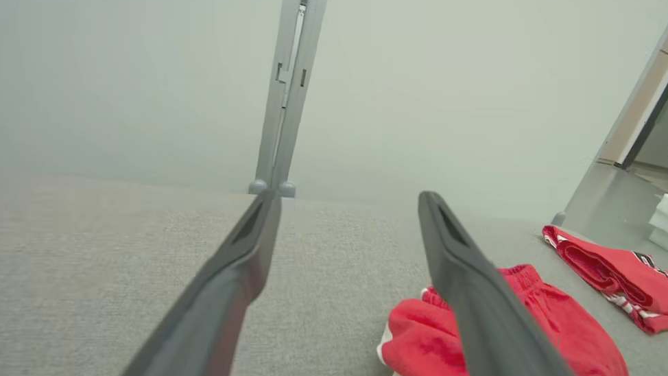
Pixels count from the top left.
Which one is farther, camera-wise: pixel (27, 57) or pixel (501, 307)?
Pixel (27, 57)
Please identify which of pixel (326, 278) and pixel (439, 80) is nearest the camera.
Pixel (326, 278)
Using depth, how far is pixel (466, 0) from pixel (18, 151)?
Roughly 37.5 inches
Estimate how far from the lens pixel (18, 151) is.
Roughly 24.5 inches
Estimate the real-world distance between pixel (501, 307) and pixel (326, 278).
Roughly 10.5 inches
